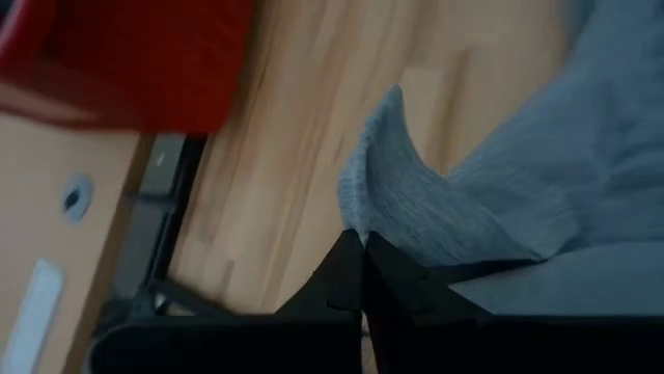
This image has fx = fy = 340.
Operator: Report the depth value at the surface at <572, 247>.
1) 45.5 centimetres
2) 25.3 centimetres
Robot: 2) 25.3 centimetres
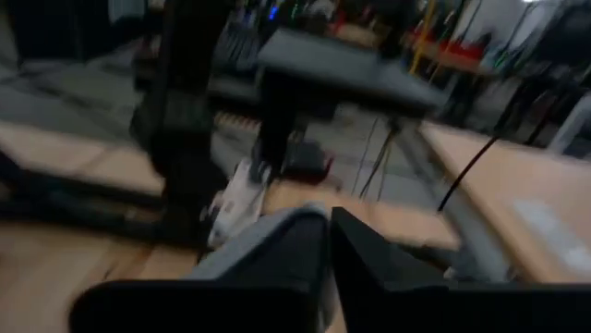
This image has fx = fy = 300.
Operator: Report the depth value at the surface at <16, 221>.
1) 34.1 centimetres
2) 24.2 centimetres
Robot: 1) 34.1 centimetres
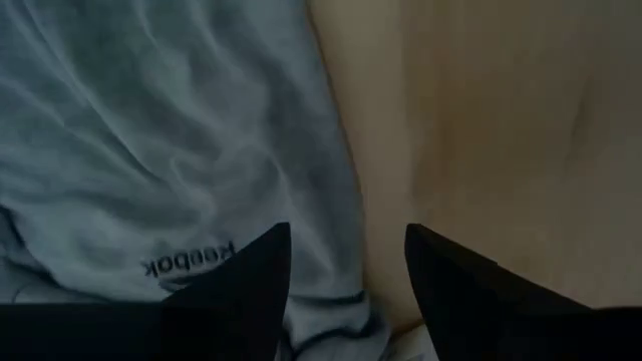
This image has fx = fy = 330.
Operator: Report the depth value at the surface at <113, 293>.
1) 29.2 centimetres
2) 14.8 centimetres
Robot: 2) 14.8 centimetres
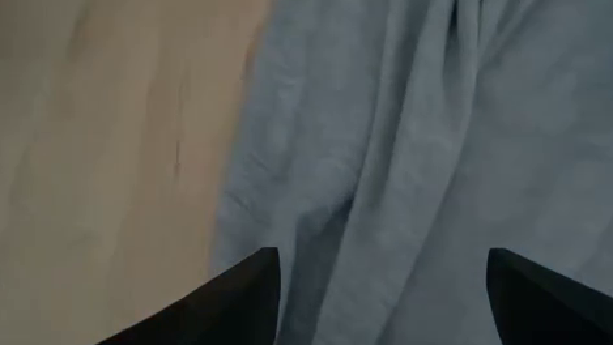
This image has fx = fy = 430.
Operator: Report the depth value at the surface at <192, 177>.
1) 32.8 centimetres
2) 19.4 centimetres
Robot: 2) 19.4 centimetres
